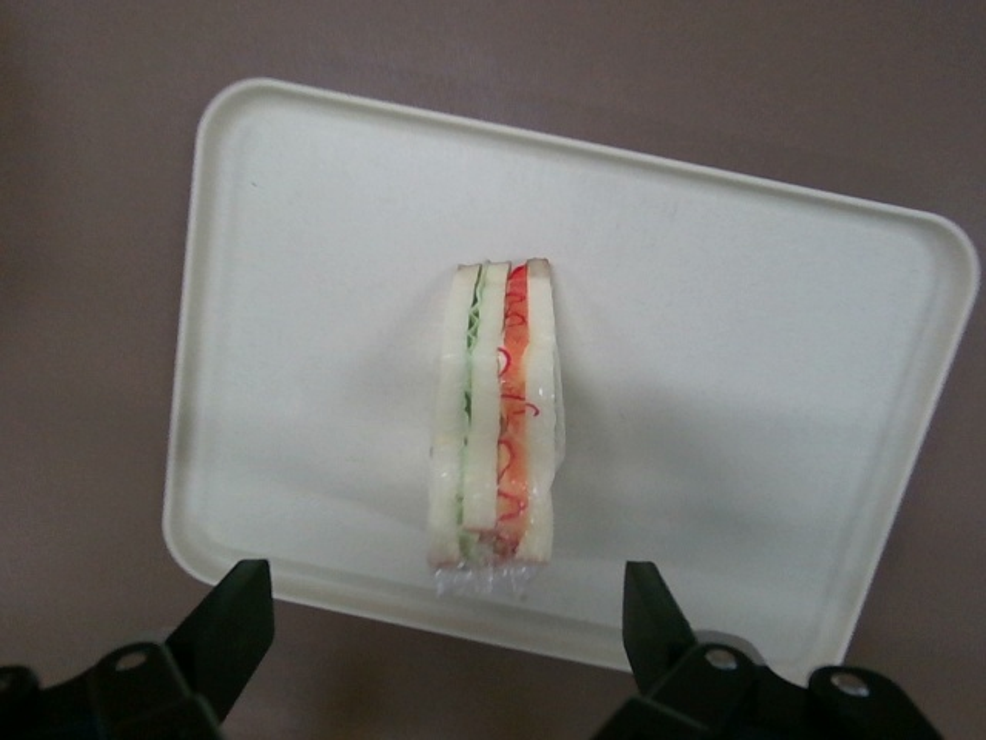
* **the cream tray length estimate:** 380 mm
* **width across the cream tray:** 267 mm
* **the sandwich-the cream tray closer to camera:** The sandwich
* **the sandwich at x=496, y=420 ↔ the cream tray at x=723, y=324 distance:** 132 mm
